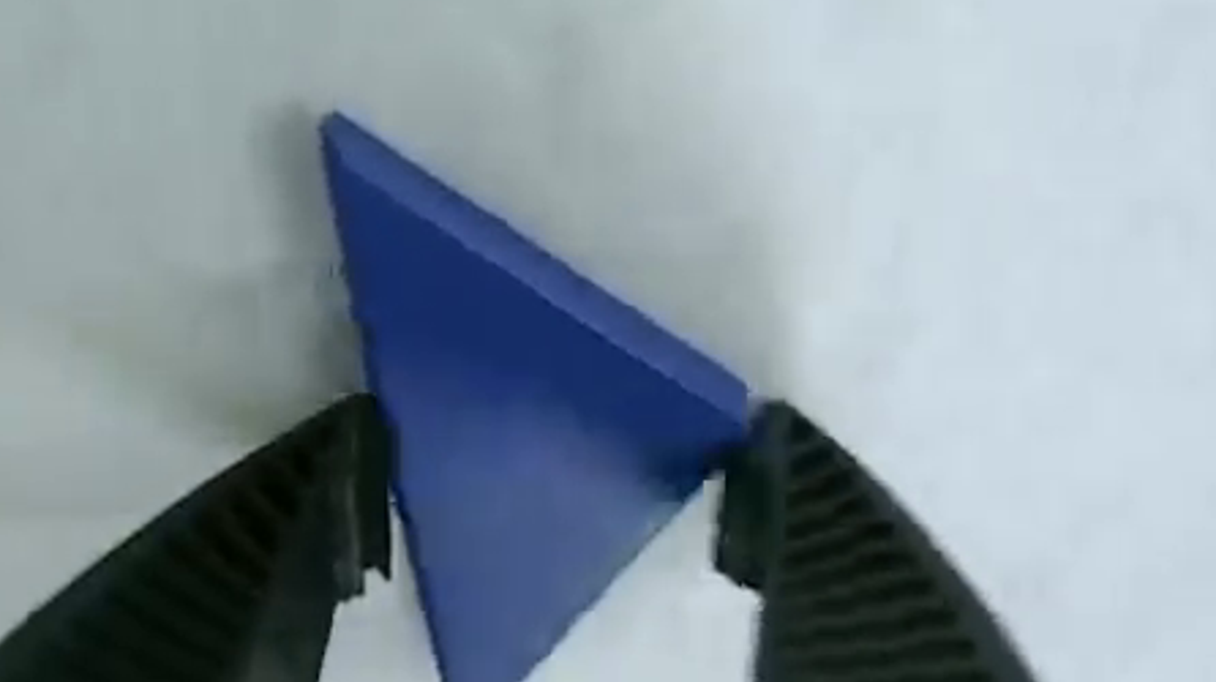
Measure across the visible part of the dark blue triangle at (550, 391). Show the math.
True size ≈ 3.0 cm
Edge pixels: (390, 429), (703, 355)
Size in pixels = √((703 - 390)² + (429 - 355)²) = 322 px
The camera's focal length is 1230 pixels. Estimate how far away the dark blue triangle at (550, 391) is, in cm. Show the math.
Depth = focal length · true size / size in pixels = 1230 · 3.0 / 322 = 11.5 cm
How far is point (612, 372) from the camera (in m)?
0.112
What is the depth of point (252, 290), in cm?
11.5
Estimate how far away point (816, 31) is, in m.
0.102
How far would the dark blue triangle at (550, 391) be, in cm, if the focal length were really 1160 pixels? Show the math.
Depth = focal length · true size / size in pixels = 1160 · 3.0 / 322 = 10.8 cm
